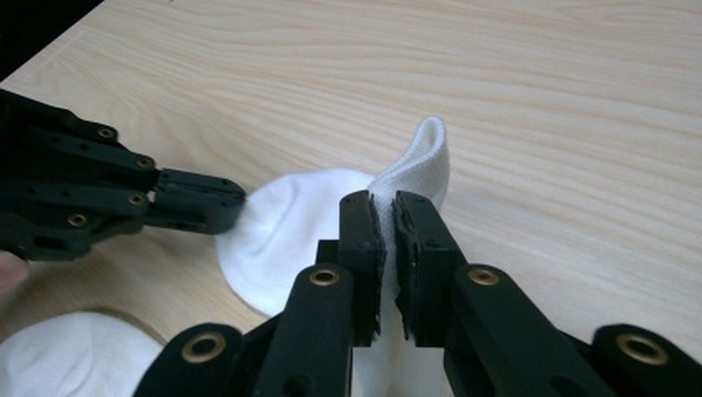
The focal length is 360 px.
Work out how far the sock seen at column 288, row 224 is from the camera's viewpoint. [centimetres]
Roughly 18.1 centimetres from the viewpoint.

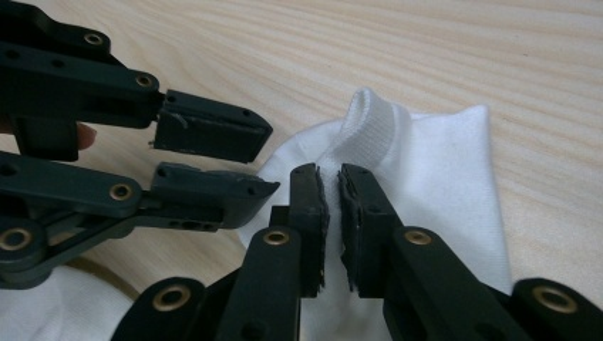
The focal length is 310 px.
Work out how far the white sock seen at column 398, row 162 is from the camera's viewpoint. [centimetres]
Roughly 9.9 centimetres from the viewpoint.

